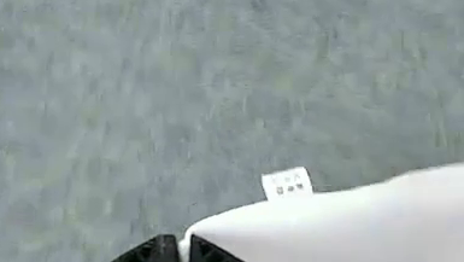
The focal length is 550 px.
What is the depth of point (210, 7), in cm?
31.2
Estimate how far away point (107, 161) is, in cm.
27.4
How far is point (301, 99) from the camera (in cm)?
28.8
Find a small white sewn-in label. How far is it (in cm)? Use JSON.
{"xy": [283, 184], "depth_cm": 26.8}
